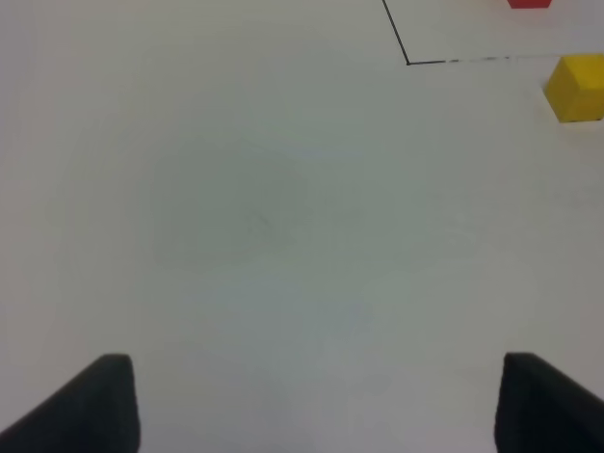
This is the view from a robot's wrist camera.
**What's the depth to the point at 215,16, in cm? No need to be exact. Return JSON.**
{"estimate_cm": 54}

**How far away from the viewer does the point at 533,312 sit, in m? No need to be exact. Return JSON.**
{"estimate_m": 0.38}

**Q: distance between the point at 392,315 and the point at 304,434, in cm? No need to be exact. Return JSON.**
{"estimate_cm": 9}

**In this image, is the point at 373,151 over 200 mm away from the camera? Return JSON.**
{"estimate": true}

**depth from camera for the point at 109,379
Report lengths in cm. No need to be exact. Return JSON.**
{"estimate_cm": 11}

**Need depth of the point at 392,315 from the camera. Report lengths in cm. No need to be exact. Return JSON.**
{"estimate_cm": 38}

